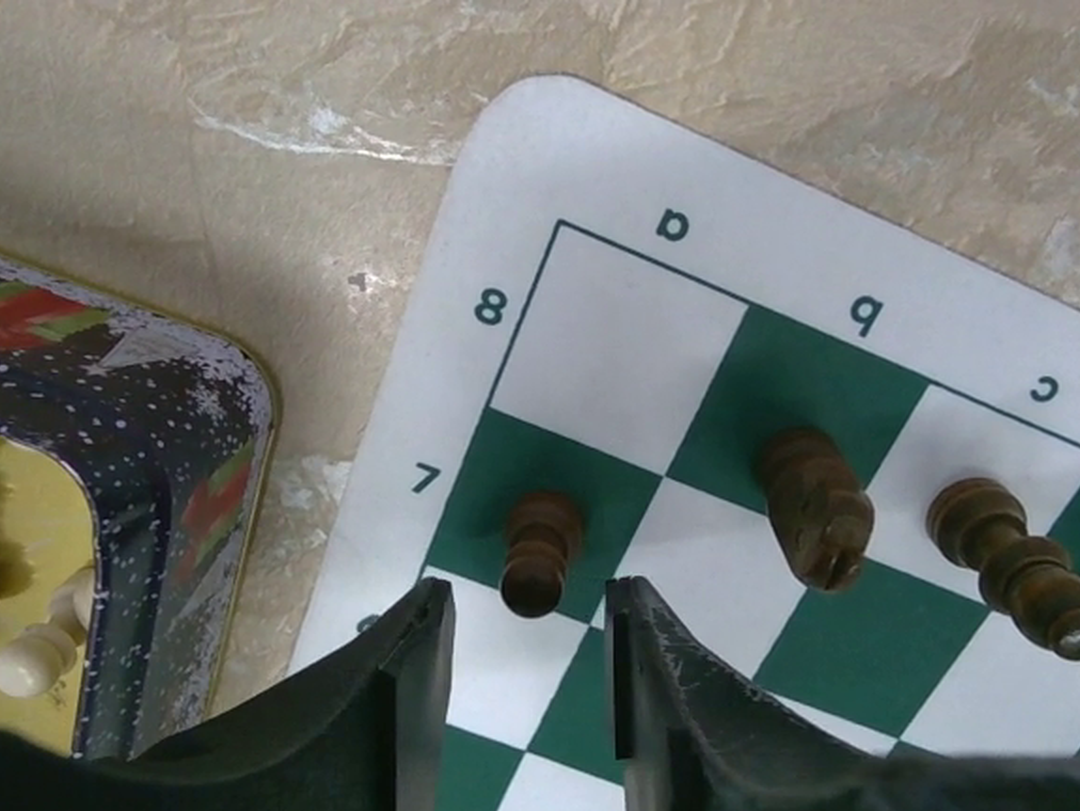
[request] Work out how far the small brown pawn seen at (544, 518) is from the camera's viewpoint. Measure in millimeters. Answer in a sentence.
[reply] The small brown pawn seen at (544, 518) has a depth from the camera of 153mm.
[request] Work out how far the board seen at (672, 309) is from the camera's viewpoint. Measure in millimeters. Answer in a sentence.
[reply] The board seen at (672, 309) has a depth from the camera of 146mm.
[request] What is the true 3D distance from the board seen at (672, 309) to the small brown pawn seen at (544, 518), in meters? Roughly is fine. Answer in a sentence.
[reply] The straight-line distance between the board seen at (672, 309) and the small brown pawn seen at (544, 518) is 0.05m.
